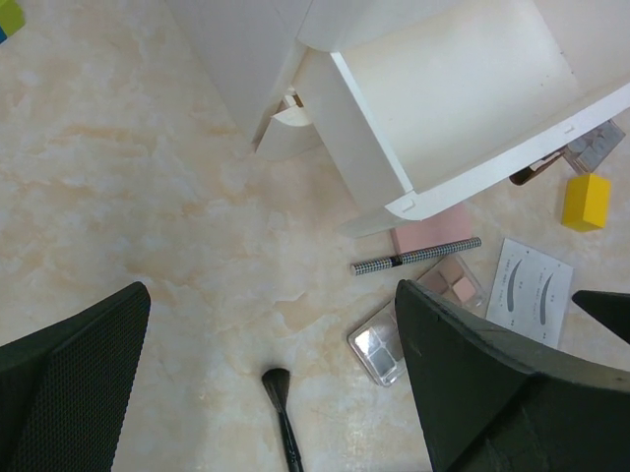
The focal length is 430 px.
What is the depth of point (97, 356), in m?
0.105
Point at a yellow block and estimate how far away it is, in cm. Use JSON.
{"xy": [591, 187], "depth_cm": 40.8}
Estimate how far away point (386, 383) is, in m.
0.358
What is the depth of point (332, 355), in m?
0.356
